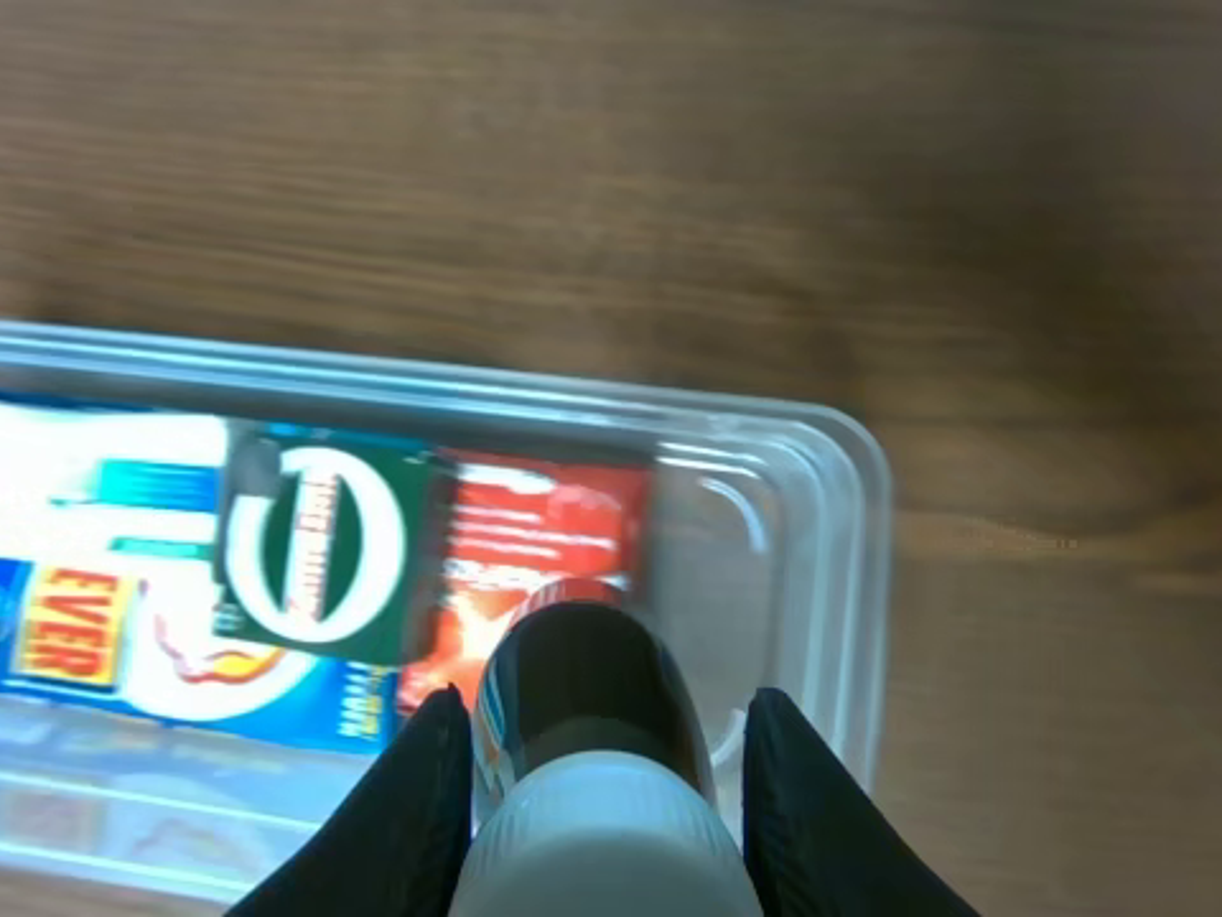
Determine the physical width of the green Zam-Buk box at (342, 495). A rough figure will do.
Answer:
The green Zam-Buk box at (342, 495): about 6 cm.
